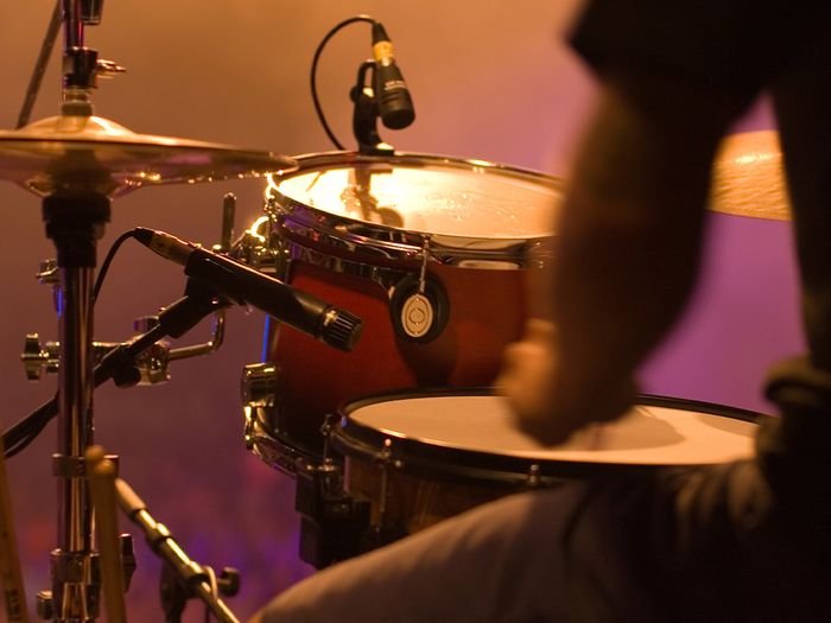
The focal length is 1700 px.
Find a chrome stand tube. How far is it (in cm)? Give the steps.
Pixel: (76, 405)
Edges: (73, 622), (76, 198)
Apparent span = √((76 − 73)² + (622 − 198)²) = 424 px
Real span ≈ 32.8 cm
Depth = focal length × real span / apparent span = 1700 × 32.8 / 424 = 131.5 cm
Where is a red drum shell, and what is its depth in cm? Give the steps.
Pixel: (393, 258)
Edges: (267, 414), (521, 170)
Apparent span = √((521 − 267)² + (414 − 170)²) = 352 px
Real span ≈ 34.1 cm
Depth = focal length × real span / apparent span = 1700 × 34.1 / 352 = 164.7 cm
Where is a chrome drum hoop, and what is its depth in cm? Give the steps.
Pixel: (420, 237)
Edges: (266, 202), (549, 218)
Apparent span = √((549 − 266)² + (218 − 202)²) = 283 px
Real span ≈ 27.2 cm
Depth = focal length × real span / apparent span = 1700 × 27.2 / 283 = 163.4 cm
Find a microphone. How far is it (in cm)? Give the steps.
Pixel: (258, 291)
Edges: (134, 231), (357, 338)
Apparent span = √((357 − 134)² + (338 − 231)²) = 247 px
Real span ≈ 18.2 cm
Depth = focal length × real span / apparent span = 1700 × 18.2 / 247 = 125.3 cm
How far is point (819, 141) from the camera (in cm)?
86.9
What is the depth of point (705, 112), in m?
0.84
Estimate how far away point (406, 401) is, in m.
1.49
